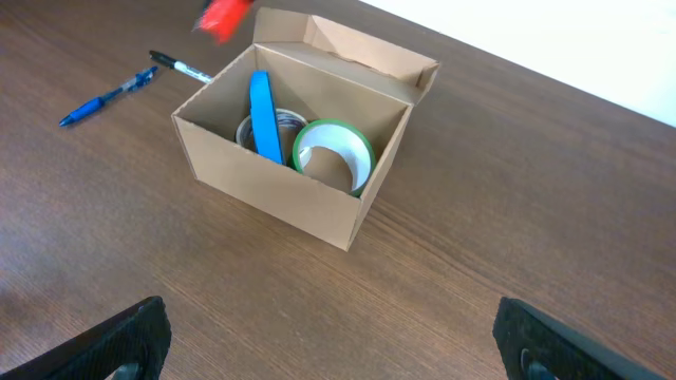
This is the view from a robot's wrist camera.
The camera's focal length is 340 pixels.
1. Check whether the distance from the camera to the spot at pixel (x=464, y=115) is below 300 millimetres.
No.
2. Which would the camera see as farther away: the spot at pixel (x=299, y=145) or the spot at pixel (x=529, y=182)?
The spot at pixel (x=529, y=182), it's more distant.
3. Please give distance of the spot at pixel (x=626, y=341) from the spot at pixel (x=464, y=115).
approx 322 millimetres
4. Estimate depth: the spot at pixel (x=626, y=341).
Close to 337 millimetres.
